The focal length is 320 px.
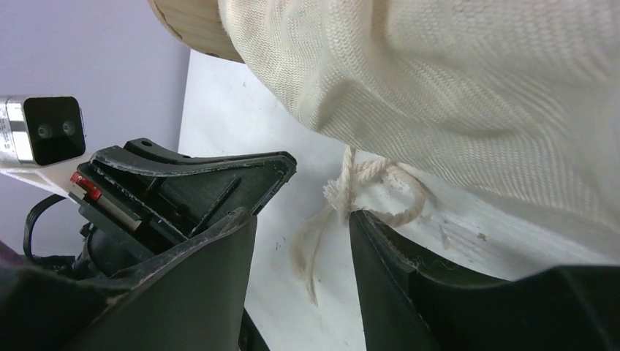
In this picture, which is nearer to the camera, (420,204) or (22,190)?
(420,204)

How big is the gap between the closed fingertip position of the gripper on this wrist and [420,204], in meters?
0.08

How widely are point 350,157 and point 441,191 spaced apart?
69mm

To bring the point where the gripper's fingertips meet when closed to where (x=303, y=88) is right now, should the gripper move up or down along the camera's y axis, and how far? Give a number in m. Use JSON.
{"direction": "up", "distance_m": 0.041}

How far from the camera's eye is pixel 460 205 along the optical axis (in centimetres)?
17.2

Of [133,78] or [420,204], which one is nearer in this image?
[420,204]

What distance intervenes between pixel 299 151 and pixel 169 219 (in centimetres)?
13.2

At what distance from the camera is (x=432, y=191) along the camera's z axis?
0.18m

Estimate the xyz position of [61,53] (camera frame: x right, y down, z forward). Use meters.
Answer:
(-0.364, -0.180, 0.464)

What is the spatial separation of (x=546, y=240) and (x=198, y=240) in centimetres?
14.7

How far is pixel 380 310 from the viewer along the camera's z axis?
0.296 feet

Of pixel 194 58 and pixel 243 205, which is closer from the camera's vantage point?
pixel 243 205

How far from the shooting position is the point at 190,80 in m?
0.54

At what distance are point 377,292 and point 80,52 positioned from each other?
1.878 ft

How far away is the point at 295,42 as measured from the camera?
8.1 centimetres

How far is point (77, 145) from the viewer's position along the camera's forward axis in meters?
0.22

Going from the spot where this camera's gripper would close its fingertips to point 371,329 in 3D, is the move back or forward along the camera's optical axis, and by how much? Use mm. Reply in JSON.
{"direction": "back", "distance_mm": 48}

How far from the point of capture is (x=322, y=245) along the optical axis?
0.26 m

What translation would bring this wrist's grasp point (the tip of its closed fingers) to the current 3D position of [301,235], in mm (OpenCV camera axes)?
(-2, 36, 135)

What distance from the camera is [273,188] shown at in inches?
7.95

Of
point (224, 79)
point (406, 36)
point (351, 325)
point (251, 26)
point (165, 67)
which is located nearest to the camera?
point (406, 36)

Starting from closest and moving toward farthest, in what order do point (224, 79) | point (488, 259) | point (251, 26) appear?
1. point (251, 26)
2. point (488, 259)
3. point (224, 79)

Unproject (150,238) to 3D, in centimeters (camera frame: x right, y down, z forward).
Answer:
(-9.4, 3.8, 18.9)

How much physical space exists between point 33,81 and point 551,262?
2.059 feet

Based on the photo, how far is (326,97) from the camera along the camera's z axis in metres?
0.08

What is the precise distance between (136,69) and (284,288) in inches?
17.46

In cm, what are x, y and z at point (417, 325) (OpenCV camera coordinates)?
(2.1, 2.9, 6.0)
